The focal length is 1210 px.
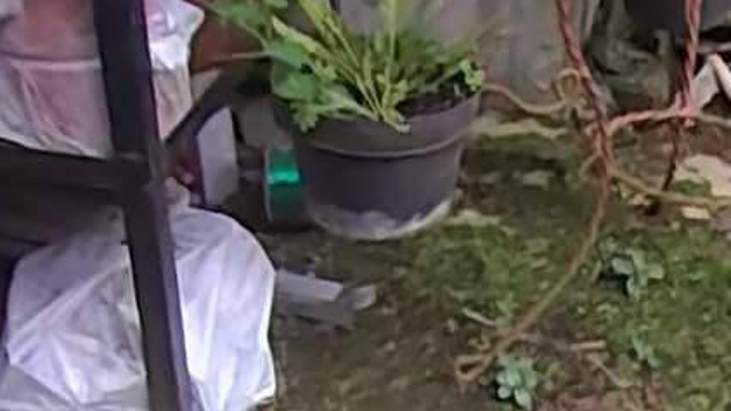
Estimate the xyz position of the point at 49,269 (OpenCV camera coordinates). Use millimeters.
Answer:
(-317, 65, 1236)

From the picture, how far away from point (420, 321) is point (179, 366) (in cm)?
33.8

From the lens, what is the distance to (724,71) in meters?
1.816

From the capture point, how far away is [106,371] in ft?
3.709

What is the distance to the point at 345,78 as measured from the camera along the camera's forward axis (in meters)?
0.919

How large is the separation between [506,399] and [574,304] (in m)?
0.192

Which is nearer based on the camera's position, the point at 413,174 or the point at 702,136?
the point at 413,174

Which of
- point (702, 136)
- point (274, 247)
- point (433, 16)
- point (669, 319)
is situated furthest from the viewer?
point (702, 136)

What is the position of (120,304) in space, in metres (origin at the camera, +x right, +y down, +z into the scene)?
(-0.230, 0.093, 1.149)

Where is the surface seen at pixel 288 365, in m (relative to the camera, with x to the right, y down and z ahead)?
(-0.082, 0.171, 1.294)

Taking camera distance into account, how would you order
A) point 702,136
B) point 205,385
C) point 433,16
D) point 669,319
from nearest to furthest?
point 433,16 < point 205,385 < point 669,319 < point 702,136

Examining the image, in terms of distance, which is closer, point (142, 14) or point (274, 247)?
point (142, 14)

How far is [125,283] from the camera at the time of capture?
3.816 ft

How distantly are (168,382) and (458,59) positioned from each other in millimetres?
409

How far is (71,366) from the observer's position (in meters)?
1.130

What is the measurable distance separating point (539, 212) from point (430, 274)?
0.701ft

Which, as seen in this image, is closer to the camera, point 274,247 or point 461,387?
point 461,387

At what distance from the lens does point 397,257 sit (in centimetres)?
146.7

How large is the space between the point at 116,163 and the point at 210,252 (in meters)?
0.193

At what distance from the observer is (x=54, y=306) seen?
1.168 meters

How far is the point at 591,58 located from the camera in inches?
72.94

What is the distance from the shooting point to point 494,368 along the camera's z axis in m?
1.275

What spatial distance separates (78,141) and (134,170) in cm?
5.0
